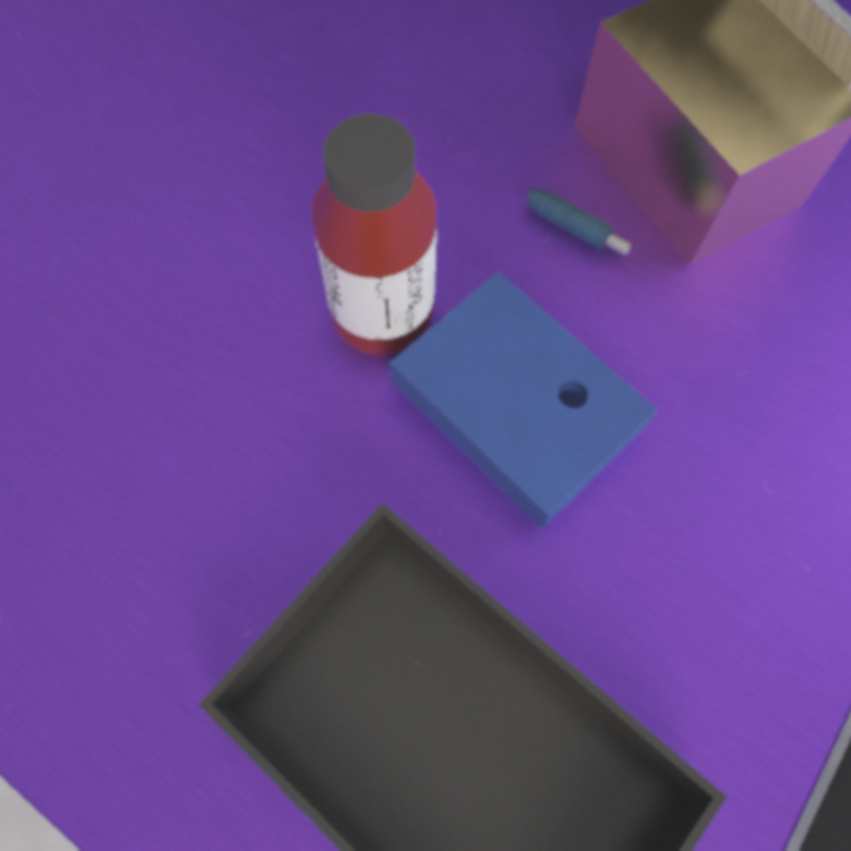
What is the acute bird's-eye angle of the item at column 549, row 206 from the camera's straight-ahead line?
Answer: 56°
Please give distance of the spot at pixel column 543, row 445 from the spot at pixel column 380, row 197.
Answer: 11.5 cm
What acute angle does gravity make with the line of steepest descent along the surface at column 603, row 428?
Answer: 90°
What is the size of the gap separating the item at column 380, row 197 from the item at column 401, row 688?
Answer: 7.4 cm
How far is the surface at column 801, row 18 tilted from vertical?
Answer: 20°
